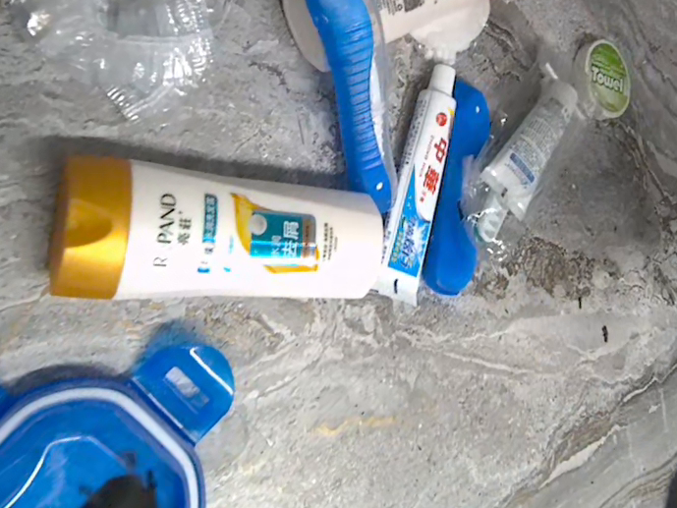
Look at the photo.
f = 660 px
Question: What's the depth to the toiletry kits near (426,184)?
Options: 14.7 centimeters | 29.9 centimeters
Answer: 29.9 centimeters

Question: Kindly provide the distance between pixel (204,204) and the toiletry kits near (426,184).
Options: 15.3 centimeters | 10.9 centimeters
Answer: 10.9 centimeters

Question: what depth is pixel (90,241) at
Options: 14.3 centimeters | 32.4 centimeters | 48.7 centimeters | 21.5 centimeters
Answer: 21.5 centimeters

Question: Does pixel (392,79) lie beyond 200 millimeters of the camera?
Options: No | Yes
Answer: Yes

